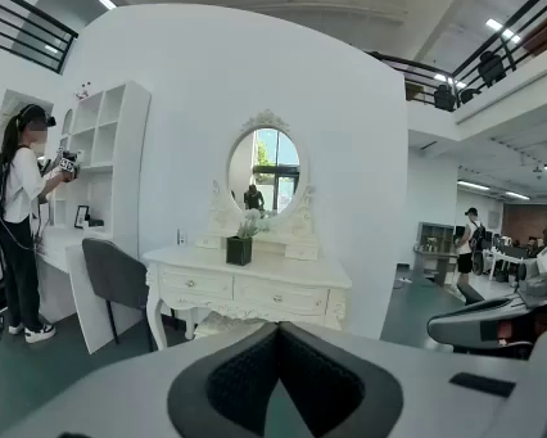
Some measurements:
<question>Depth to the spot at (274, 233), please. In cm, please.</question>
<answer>Estimated at 113.2 cm.</answer>
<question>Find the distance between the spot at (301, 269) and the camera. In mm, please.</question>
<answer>It's roughly 860 mm from the lens.</answer>
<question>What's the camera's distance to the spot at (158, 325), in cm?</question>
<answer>It's about 89.0 cm away.</answer>
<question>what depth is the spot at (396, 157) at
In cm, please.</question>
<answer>Around 108.5 cm.</answer>
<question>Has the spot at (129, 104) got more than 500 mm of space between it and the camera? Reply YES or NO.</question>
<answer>YES</answer>
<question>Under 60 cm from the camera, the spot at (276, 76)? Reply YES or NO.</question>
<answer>NO</answer>
